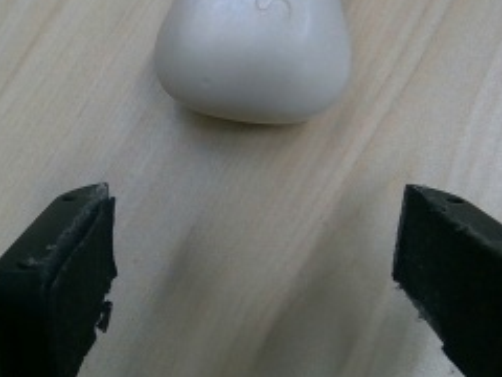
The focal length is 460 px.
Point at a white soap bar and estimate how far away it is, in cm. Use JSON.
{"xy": [254, 24], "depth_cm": 10.8}
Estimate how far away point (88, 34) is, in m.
0.148
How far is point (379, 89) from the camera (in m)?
0.134
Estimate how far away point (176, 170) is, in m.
0.135
